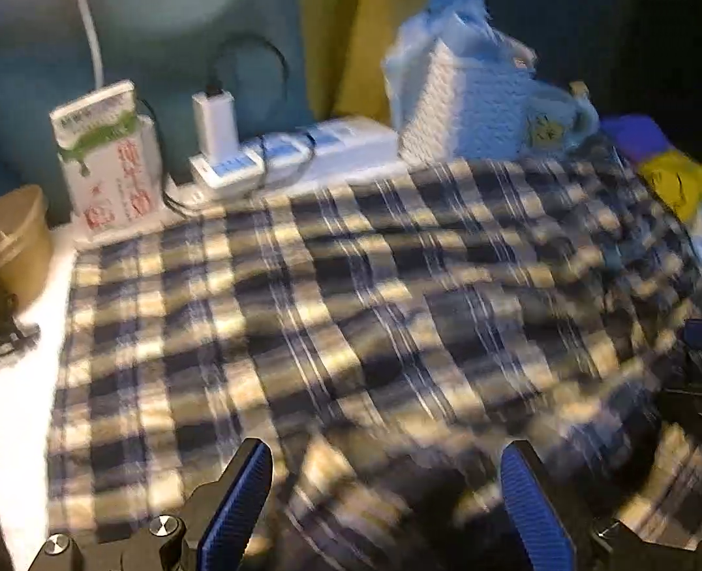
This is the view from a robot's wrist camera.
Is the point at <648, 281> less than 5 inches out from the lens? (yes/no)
no

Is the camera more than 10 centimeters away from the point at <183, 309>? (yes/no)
yes

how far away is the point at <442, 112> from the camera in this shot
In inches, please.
12.3 inches

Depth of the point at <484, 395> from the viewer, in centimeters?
18.6 centimeters

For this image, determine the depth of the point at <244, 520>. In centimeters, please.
8.3 centimeters

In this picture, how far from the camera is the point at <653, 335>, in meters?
0.203 meters

